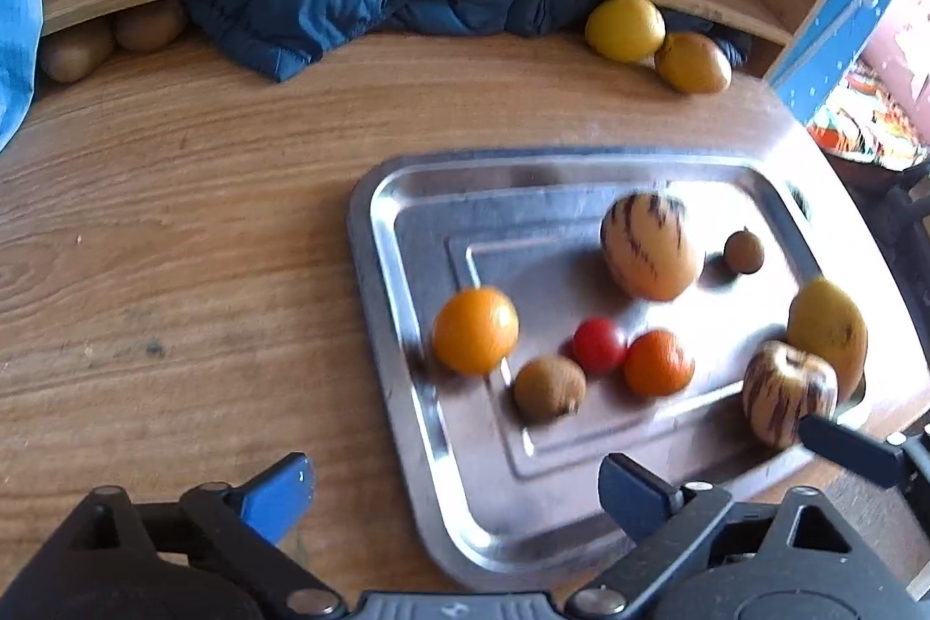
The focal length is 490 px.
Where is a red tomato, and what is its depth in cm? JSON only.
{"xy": [599, 344], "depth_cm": 20.8}
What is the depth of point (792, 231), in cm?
28.1
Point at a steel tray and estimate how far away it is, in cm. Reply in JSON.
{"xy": [400, 293], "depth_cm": 21.2}
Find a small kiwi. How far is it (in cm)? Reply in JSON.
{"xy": [744, 252], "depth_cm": 24.9}
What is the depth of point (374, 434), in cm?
19.2
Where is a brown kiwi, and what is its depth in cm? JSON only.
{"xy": [549, 387], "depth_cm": 19.0}
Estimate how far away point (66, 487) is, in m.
0.154
